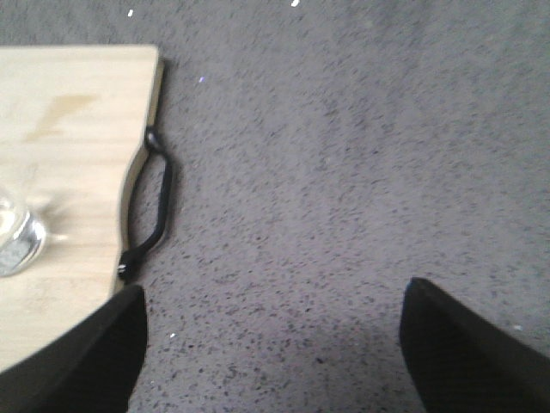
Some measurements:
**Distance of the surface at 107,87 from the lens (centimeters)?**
32.0 centimeters.

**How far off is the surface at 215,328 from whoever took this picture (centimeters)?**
24.7 centimeters.

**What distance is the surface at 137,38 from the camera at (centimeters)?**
37.3 centimeters.

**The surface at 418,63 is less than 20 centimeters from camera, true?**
No.

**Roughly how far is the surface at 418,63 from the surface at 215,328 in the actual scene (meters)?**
0.265 meters.

